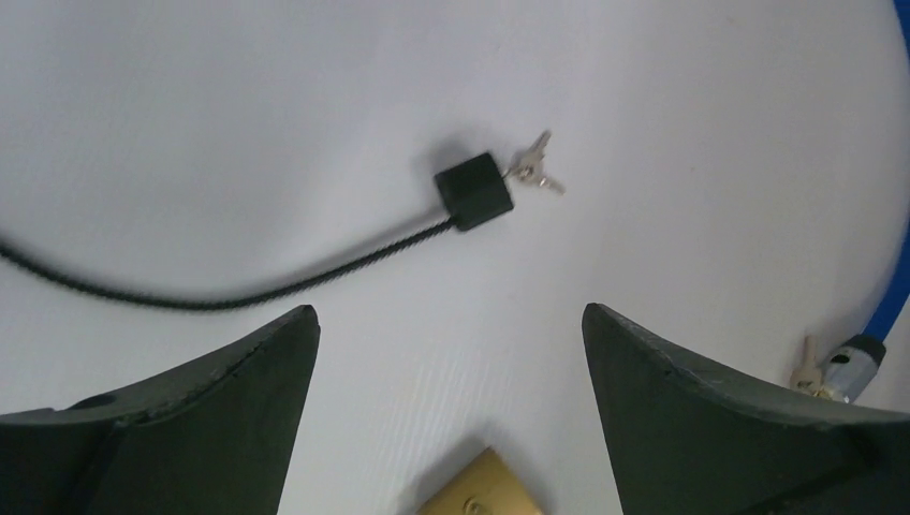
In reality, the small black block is 3.3 centimeters wide.
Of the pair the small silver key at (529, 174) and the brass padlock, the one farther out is the small silver key.
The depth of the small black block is 23.6 centimeters.
